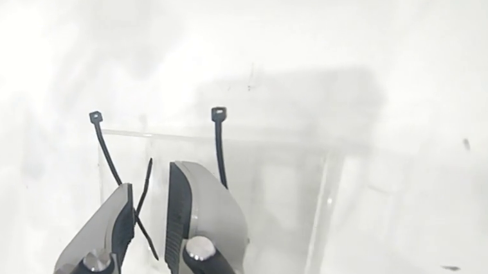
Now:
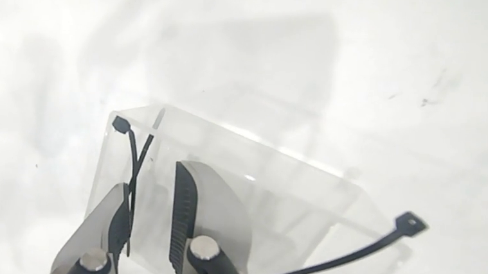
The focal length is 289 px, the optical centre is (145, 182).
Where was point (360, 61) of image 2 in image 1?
[207, 68]
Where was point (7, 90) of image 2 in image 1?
[4, 134]
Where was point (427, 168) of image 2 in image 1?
[271, 133]
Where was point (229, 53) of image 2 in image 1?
[131, 79]
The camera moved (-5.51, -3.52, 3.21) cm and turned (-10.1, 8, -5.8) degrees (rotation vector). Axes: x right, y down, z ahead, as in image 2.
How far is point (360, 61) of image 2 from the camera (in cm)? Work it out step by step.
Match in image 1: (207, 68)
Lens distortion: small
Without the rotation = (207, 68) rotated by (10.1, -8, 5.8) degrees = (184, 13)
Disparity in x = 184 - 360 = -176 px
Pixels from centre = 184 - 145 = 39 px
Depth = (focal length · move right - pixels from centre · move ahead) / disparity = (289 · (-5.51) - 39 · 3.21) / (-176) = (-1592.39 - 125.19) / (-176) = -1717.58 / (-176) = 9.8 cm
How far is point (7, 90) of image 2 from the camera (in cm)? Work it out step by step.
Match in image 1: (4, 134)
Lens distortion: small
Without the rotation = (4, 134) rotated by (10.1, -8, 5.8) degrees = (-50, 54)
Disparity in x = -50 - 7 = -57 px
Pixels from centre = -50 - 145 = -195 px
Depth = (focal length · move right - pixels from centre · move ahead) / disparity = (289 · (-5.51) - (-195) · 3.21) / (-57) = (-1592.39 - (-625.95)) / (-57) = -966.44 / (-57) = 17.0 cm
